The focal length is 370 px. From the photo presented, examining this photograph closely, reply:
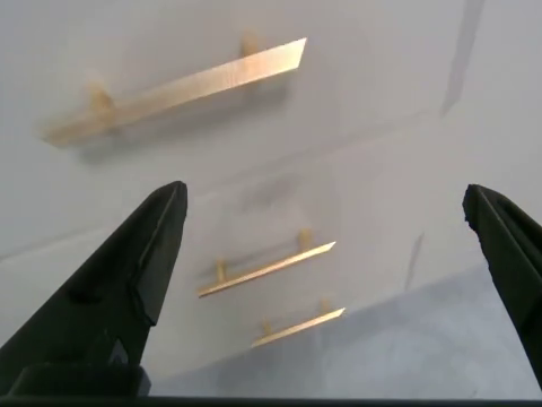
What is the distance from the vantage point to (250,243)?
36.9 centimetres

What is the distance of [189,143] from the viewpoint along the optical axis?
25.8cm

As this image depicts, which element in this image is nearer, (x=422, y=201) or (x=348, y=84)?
(x=348, y=84)

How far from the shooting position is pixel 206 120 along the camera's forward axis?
0.249 meters

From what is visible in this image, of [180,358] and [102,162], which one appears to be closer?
[102,162]

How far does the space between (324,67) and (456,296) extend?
0.693 metres

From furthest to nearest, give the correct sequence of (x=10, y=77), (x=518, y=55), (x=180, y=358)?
(x=180, y=358)
(x=518, y=55)
(x=10, y=77)

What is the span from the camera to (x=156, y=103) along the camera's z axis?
0.229 meters

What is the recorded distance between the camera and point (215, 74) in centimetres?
22.4

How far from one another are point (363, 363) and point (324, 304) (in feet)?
0.873

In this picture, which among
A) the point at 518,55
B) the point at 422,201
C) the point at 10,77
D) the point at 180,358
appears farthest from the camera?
the point at 180,358

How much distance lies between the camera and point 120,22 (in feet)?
0.623

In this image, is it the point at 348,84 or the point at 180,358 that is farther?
the point at 180,358

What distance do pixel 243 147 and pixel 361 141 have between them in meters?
0.100

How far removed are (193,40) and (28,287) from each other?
0.260 meters

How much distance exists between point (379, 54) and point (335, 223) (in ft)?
0.612

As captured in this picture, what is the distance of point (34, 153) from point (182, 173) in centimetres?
8.9

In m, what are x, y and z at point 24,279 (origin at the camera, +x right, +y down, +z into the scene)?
(-0.203, 0.063, 0.320)

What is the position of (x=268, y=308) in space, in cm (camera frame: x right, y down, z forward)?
(-0.3, 14.1, 50.1)

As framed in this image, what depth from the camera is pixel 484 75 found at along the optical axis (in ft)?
0.924

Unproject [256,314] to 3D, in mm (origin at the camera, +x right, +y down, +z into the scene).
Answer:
(-18, 152, 508)

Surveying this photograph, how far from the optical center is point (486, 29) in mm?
249

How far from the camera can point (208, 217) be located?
1.058 feet
